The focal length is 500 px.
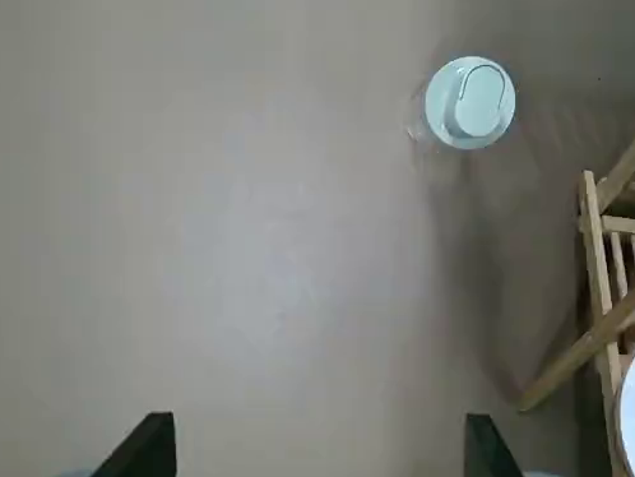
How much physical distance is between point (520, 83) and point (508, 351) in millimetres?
314

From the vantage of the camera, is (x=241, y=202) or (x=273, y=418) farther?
(x=273, y=418)

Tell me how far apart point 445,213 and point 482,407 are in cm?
25.4

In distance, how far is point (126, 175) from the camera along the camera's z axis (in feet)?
1.957

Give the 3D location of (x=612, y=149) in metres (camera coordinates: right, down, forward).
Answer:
(0.331, -0.100, 0.536)

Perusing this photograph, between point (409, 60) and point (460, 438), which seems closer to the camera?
point (409, 60)

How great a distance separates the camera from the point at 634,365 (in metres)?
0.391

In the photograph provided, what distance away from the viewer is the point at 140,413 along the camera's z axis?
651mm

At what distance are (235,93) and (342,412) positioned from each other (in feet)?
1.342

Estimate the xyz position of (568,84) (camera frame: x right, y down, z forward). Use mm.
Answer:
(274, -168, 529)

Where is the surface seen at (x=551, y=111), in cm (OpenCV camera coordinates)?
(25.9, -14.0, 53.6)

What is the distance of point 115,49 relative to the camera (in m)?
0.571

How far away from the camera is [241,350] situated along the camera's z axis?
624mm

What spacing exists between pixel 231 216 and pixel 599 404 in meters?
0.515

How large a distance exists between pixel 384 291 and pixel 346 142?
18.1cm

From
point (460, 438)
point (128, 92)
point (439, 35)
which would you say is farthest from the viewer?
point (460, 438)

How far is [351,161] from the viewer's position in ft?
1.862

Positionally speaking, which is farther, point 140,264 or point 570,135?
point 140,264

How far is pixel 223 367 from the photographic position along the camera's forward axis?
2.068 ft

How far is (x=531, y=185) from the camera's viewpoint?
55.2 centimetres

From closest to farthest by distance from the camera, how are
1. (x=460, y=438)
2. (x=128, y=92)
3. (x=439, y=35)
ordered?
1. (x=439, y=35)
2. (x=128, y=92)
3. (x=460, y=438)

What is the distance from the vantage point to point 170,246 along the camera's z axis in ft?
1.994

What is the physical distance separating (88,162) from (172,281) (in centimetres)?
16.8
